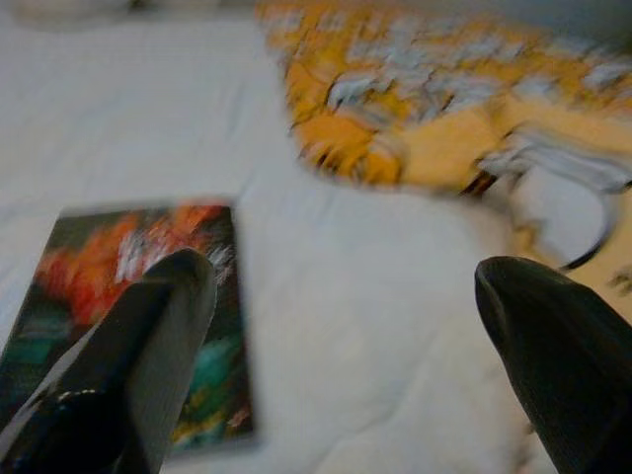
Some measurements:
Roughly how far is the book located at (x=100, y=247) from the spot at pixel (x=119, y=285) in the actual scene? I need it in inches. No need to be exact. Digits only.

2

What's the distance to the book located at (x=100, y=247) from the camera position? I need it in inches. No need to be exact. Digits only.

12

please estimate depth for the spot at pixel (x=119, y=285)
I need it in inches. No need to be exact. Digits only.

11

